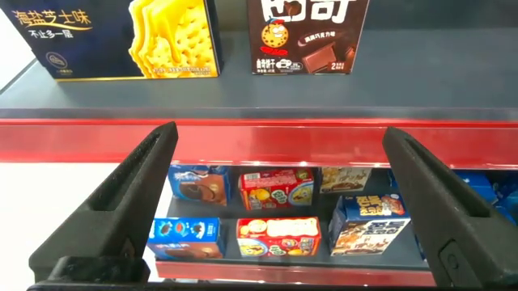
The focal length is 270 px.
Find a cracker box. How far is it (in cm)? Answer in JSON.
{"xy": [270, 237], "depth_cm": 43.8}
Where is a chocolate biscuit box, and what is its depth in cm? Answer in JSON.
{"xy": [304, 31], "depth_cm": 19.9}
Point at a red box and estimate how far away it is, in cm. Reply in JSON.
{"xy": [276, 188], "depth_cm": 50.2}
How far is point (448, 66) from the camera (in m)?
0.235
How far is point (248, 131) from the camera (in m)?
0.199
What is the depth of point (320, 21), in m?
0.194
